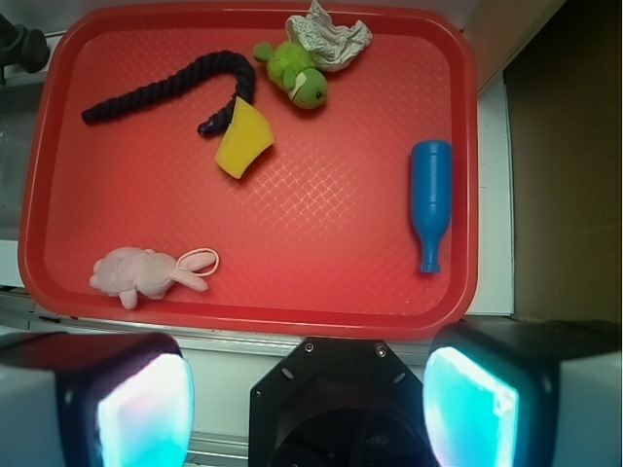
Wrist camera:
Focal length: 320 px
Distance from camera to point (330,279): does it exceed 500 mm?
no

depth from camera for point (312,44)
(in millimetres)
around 257 mm

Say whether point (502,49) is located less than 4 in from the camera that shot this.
no

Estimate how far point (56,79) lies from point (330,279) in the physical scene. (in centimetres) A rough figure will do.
around 33 cm

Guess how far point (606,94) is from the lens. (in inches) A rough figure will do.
around 7 in

